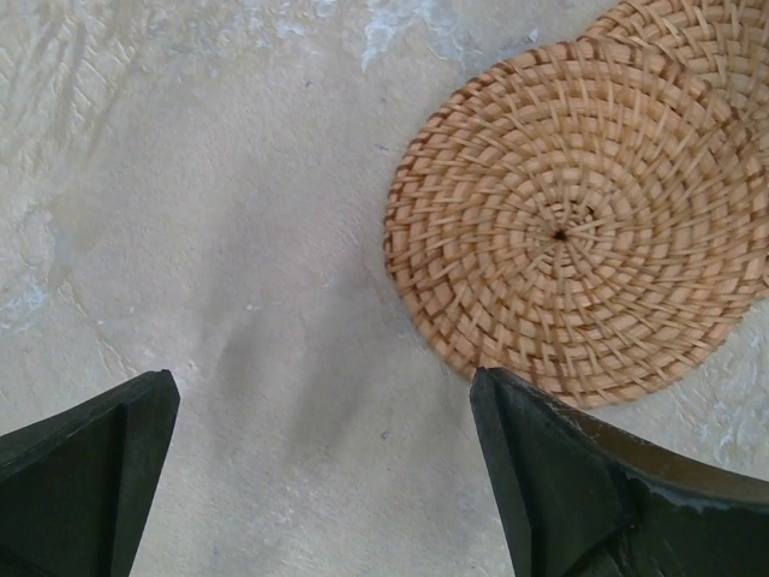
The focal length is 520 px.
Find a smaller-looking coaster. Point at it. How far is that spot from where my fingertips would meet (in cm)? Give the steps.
Where the fingertips would meet: at (325, 381), depth ≈ 14.8 cm
Smaller-looking coaster: at (579, 203), depth ≈ 15.9 cm
Ahead = object depth - fingertip depth = 15.9 - 14.8 = 1.1 cm
Right of the fingertips ≈ 7.8 cm
Down from the fingertips ≈ -5.3 cm
Straight-line distance = √(ahead² + right² + down²) = √(1.1² + 7.8² + (-5.3)²) = 9.5 cm
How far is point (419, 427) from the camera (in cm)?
16.7
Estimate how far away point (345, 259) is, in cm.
16.7
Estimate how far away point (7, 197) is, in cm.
17.6
